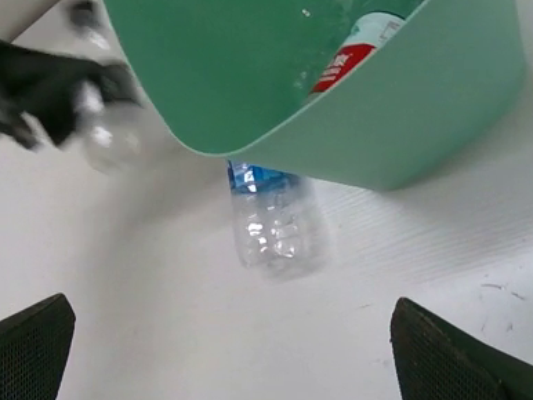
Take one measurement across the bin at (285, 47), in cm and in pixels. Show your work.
True span ≈ 26.5 cm
Edge pixels: (123, 47), (521, 47)
Apparent span = 521 − 123 = 398 px
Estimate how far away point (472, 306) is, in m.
0.462
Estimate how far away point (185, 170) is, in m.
0.639
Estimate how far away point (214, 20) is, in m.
0.416
